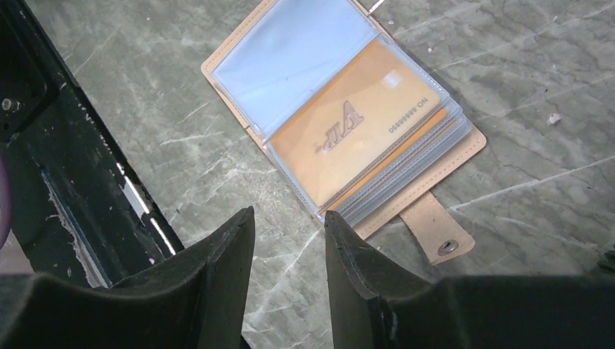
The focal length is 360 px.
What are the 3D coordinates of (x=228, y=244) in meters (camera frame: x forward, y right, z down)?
(0.101, -0.023, 0.020)

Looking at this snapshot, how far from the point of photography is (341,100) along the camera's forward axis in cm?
20.3

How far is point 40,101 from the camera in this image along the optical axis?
28.4cm

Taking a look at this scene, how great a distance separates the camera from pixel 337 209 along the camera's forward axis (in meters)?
0.196

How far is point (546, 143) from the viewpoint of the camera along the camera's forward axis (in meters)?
0.187

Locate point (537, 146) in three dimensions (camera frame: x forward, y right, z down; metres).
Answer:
(0.189, 0.121, -0.015)

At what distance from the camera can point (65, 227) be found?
0.907 feet

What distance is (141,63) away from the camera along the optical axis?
10.57 inches

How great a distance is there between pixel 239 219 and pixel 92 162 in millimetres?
209

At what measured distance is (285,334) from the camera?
0.737 ft

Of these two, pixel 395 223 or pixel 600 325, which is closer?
pixel 600 325

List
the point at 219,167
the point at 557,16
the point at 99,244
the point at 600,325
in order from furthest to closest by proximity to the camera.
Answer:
the point at 99,244 > the point at 219,167 > the point at 557,16 > the point at 600,325

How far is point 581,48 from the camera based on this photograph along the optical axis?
7.28 inches

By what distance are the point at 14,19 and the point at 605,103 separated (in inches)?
17.46

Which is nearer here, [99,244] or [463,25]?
[463,25]

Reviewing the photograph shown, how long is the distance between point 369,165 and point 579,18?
13.3cm

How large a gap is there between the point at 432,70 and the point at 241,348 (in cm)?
21.1

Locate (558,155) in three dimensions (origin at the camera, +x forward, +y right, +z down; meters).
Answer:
(0.186, 0.130, -0.010)

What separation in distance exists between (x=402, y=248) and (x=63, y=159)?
0.271m

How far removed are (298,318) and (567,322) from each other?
8.20 inches

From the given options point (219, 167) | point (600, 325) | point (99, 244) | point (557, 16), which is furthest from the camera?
point (99, 244)

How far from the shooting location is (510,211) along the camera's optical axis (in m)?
0.191

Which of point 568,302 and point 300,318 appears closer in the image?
point 568,302
